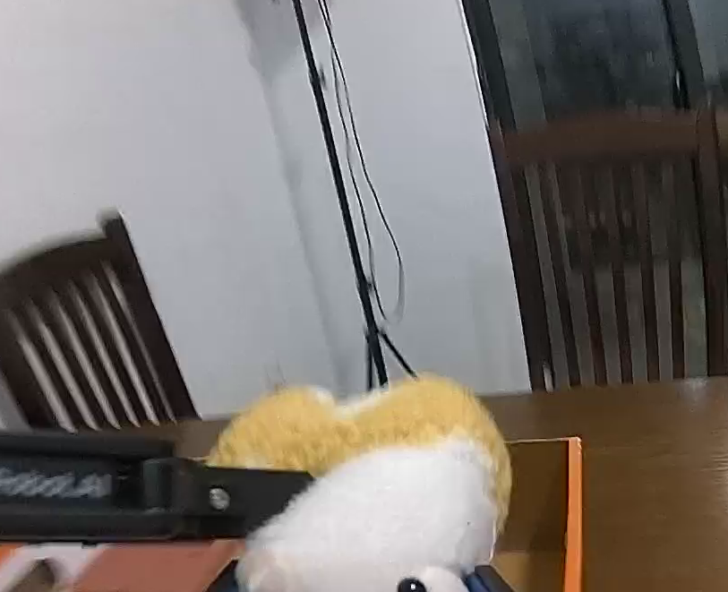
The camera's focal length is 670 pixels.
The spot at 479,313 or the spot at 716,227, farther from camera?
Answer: the spot at 479,313
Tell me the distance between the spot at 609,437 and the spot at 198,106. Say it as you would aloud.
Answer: one hundred thirty-nine centimetres
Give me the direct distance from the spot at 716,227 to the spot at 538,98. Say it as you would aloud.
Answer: ninety-five centimetres
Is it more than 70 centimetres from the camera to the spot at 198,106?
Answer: yes
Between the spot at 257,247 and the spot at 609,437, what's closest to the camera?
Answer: the spot at 609,437
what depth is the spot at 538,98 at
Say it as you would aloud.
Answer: one hundred eighty-five centimetres
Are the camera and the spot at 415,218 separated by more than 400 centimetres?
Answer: no
